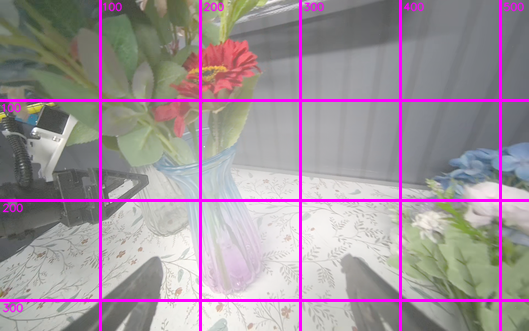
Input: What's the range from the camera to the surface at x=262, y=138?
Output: 55.4 cm.
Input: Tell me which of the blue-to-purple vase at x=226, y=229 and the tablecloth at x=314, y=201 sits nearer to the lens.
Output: The blue-to-purple vase.
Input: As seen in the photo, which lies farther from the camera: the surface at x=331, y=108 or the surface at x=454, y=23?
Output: The surface at x=331, y=108.
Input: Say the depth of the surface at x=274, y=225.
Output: 37.9 cm.
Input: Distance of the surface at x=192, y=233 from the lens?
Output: 24.2 cm.
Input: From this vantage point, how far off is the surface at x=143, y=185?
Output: 29.5 cm.
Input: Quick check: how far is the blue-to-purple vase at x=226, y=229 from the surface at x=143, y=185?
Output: 16.0 cm.
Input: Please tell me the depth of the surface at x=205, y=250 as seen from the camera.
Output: 24.1 cm.
